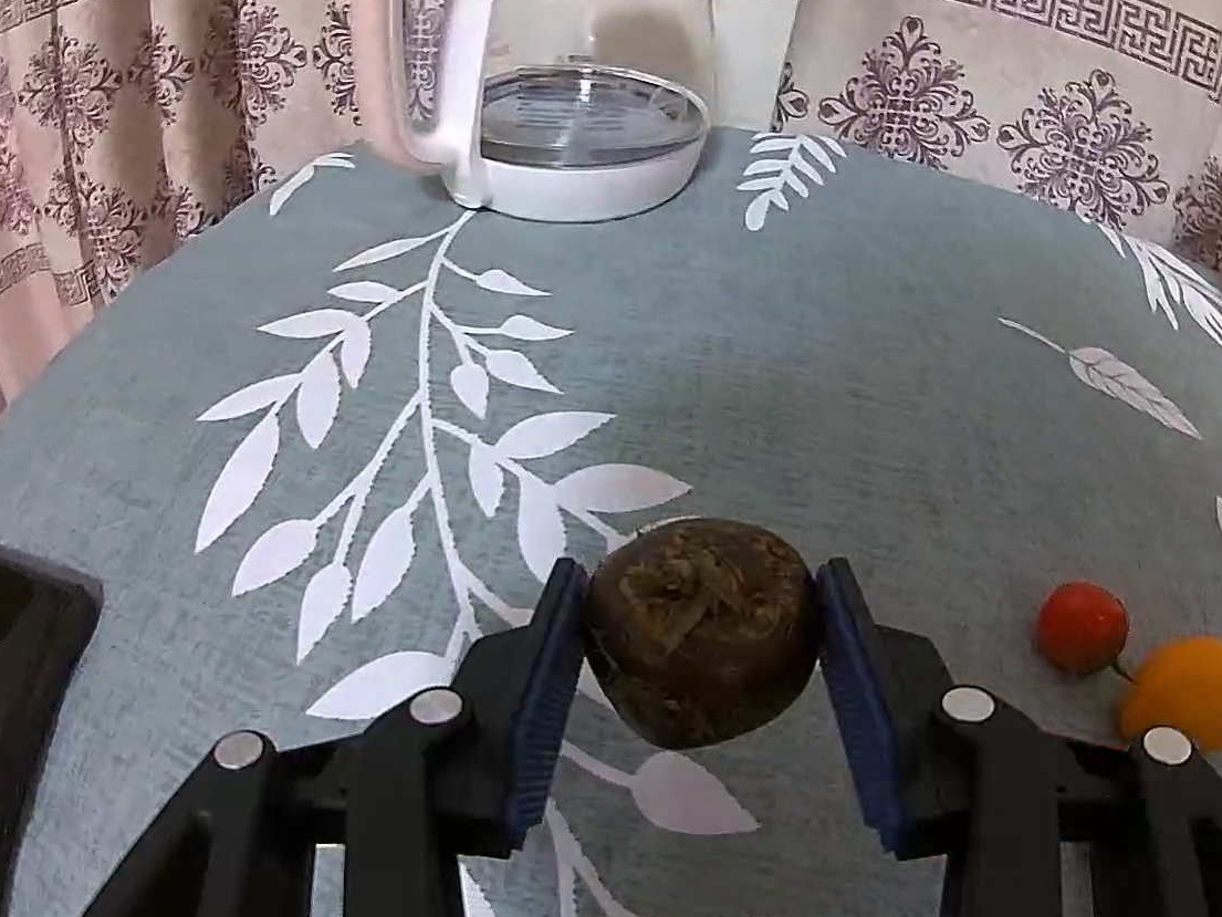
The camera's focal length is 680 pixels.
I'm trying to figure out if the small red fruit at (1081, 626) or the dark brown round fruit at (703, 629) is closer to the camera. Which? dark brown round fruit
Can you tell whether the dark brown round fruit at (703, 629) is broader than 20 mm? yes
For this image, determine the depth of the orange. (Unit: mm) 135
